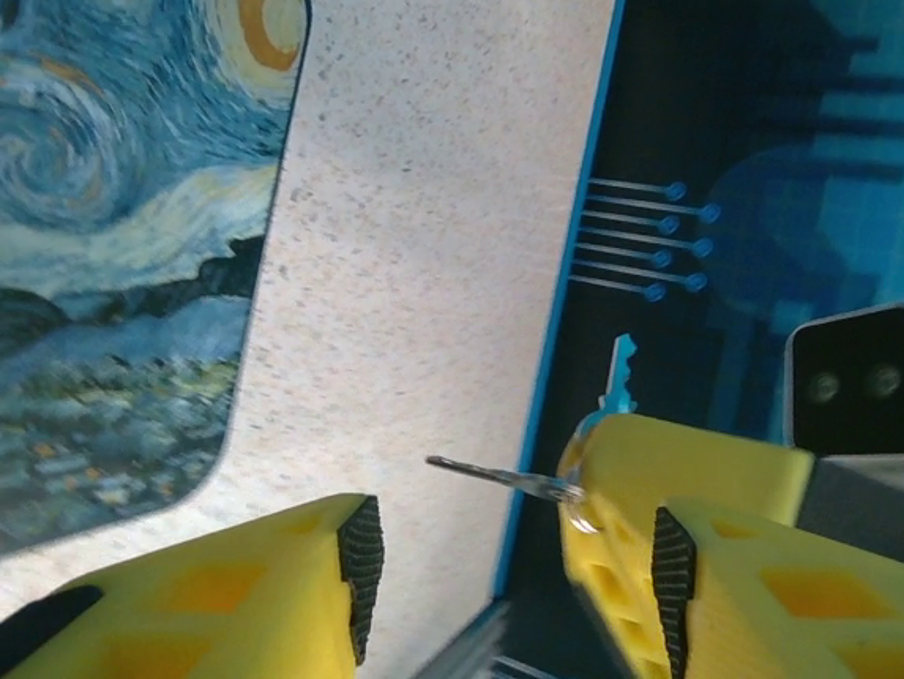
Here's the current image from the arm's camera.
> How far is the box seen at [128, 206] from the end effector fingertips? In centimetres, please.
9.0
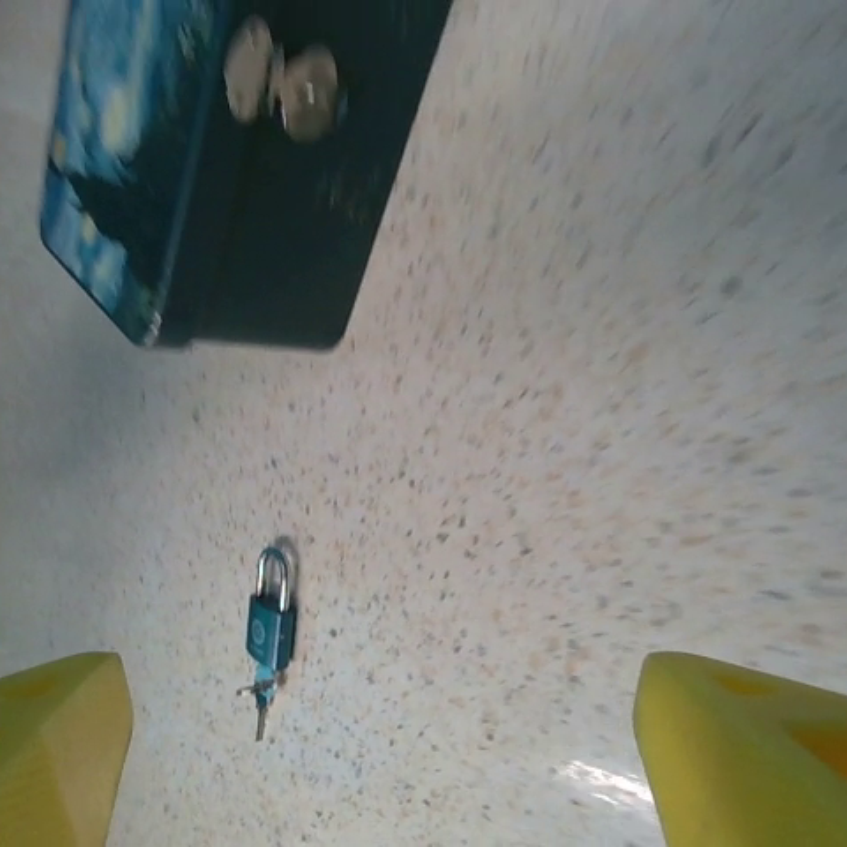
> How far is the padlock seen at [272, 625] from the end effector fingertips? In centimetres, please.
19.4
